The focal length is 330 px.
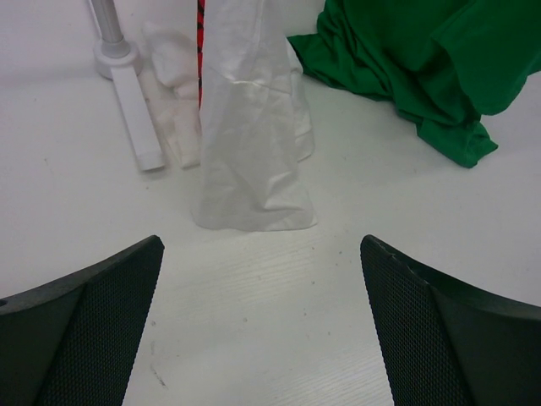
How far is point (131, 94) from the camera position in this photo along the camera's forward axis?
0.42m

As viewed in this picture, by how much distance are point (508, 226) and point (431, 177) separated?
12.1 cm

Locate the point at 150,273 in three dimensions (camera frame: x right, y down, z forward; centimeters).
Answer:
(-5.0, 2.7, 13.0)

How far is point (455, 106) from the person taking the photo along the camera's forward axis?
0.43m

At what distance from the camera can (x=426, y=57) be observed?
41.6 centimetres

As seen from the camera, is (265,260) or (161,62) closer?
(265,260)

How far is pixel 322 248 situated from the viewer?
39.3cm

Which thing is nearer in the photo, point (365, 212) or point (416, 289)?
point (416, 289)

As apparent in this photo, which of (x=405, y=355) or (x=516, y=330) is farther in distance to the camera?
(x=405, y=355)

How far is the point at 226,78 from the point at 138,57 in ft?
0.97

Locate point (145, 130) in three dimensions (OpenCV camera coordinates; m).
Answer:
(-0.158, -0.091, 0.399)

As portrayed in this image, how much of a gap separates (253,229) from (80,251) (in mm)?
188

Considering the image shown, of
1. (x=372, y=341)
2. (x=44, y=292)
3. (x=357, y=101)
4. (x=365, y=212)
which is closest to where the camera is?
(x=44, y=292)

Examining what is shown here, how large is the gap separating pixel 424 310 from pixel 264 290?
0.934 feet

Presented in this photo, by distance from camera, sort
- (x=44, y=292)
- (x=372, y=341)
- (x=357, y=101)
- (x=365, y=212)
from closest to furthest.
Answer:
(x=44, y=292)
(x=372, y=341)
(x=365, y=212)
(x=357, y=101)

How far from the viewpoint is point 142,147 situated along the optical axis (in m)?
0.39

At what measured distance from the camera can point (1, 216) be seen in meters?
0.35

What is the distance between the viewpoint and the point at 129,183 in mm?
389

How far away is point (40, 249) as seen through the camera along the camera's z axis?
34.6cm

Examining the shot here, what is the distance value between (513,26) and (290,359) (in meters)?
0.40

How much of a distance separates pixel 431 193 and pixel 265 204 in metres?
0.25

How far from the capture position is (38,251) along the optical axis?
0.34 m

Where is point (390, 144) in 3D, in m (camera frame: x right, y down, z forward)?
(0.164, -0.088, 0.472)
